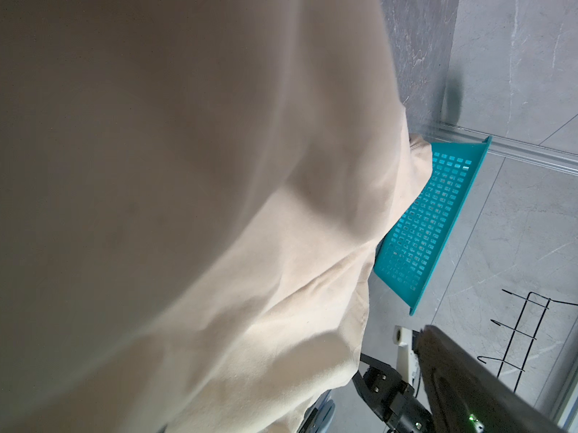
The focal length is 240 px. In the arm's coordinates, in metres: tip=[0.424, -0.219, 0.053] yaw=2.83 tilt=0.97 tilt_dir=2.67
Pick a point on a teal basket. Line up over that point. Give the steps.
Teal basket: pixel (411, 247)
Going straight down, the gripper lands at: (225, 292)
Error right in the image ≈ 0.372 m
Error up in the image ≈ -0.234 m, after correcting for the viewing angle (in raw pixels, the point is above the landing spot)
Image right, in the arm's axes = (cos(yaw), sin(yaw)) = (cos(2.83), sin(2.83)) = (-0.952, 0.307)
Image up, in the arm's axes = (-sin(yaw), cos(yaw)) = (-0.307, -0.952)
Move = error right · image right + error up · image up = 0.372 · (-0.952, 0.307) + (-0.234) · (-0.307, -0.952) = (-0.282, 0.337) m
New position = tip + move = (0.424, -0.219) + (-0.282, 0.337) = (0.142, 0.118) m
Length of the move = √((-0.282)² + 0.337²) = 0.439 m
Already lined up (within 0.02 m)? 0.439 ≥ 0.02, so no
